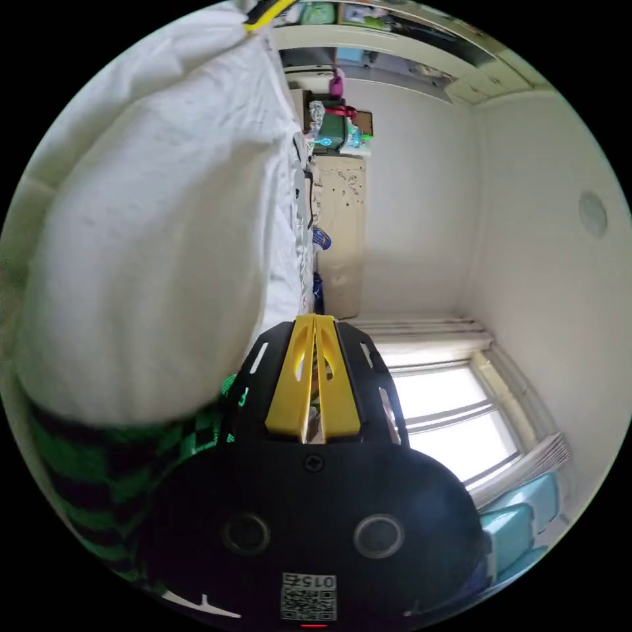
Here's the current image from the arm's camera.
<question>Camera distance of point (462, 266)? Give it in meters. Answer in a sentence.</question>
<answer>The z-distance from the camera to point (462, 266) is 2.89 meters.</answer>
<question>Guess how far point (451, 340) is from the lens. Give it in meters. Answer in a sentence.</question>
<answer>The range from the camera to point (451, 340) is 2.69 meters.</answer>
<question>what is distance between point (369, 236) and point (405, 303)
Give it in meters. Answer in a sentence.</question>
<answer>A string stretched from point (369, 236) to point (405, 303) would measure 1.45 meters.</answer>
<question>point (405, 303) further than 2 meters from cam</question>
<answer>yes</answer>
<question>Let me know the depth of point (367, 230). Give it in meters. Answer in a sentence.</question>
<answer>Seen from the camera, point (367, 230) lies at a depth of 2.78 meters.</answer>
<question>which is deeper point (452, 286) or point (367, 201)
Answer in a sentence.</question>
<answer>Of the two, point (452, 286) and point (367, 201), the farther is point (452, 286).</answer>
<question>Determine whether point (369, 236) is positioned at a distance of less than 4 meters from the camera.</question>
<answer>yes</answer>
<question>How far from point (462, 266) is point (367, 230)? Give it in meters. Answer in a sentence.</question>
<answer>Point (367, 230) and point (462, 266) are 2.09 meters apart.</answer>
